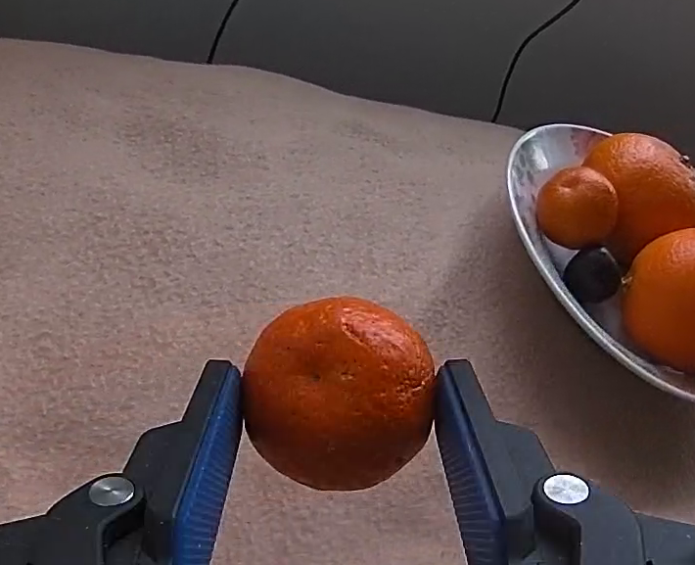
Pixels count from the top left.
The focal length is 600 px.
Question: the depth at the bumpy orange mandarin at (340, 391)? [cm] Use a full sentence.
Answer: The distance between the lens and the bumpy orange mandarin at (340, 391) is 11.2 centimeters.

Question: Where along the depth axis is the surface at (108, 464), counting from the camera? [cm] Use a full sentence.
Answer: The z-distance from the camera to the surface at (108, 464) is 16.1 centimeters.

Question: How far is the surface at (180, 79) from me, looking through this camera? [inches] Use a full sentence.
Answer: Measured from the camera, the surface at (180, 79) is 11.1 inches away.

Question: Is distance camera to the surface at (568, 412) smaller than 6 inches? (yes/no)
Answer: no

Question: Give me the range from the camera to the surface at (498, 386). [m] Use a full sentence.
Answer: Relative to the camera, the surface at (498, 386) sits at a depth of 0.225 meters.

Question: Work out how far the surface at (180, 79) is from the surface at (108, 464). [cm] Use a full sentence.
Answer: The distance from the surface at (180, 79) to the surface at (108, 464) is 19.7 centimeters.

